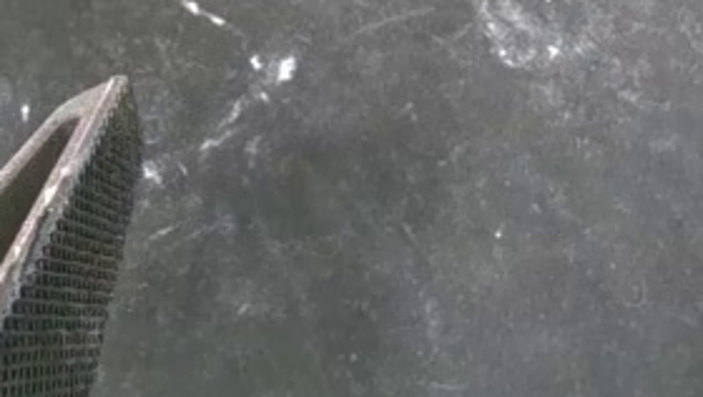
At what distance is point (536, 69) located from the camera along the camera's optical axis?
273 millimetres

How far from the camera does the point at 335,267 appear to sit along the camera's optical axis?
0.239 meters

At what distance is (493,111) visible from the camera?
0.866 feet

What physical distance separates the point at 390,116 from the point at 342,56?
0.025m

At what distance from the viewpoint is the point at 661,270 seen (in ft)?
0.854

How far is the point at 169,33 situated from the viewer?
9.80 inches

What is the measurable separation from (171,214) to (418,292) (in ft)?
0.245

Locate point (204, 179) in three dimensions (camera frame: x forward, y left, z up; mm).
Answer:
(238, 42, 6)

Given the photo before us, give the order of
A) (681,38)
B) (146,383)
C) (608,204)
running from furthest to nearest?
1. (681,38)
2. (608,204)
3. (146,383)

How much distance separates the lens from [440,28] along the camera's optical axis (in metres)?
0.269

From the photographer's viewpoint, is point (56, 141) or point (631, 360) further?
point (631, 360)

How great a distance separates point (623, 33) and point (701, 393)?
0.404 feet

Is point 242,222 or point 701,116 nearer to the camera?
point 242,222

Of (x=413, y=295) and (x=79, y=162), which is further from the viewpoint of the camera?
(x=413, y=295)

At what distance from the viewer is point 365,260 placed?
0.792ft

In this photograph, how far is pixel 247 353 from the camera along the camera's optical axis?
227mm

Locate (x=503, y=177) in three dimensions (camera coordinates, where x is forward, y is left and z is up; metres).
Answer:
(0.258, -0.049, 0.007)

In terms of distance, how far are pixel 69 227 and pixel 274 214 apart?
5.48 inches

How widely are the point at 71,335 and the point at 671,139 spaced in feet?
0.750

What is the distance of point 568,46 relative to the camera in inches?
10.93

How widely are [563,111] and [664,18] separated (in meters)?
0.060

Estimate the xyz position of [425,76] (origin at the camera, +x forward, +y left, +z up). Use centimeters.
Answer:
(26.3, -2.4, 4.0)

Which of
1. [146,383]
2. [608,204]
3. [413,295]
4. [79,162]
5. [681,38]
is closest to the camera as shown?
[79,162]
